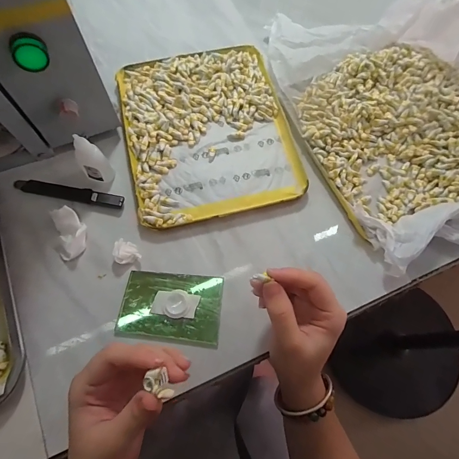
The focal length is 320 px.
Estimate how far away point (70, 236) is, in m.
0.342
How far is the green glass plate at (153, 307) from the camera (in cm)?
33.5
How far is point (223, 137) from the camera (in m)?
0.400
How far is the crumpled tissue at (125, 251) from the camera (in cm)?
35.1
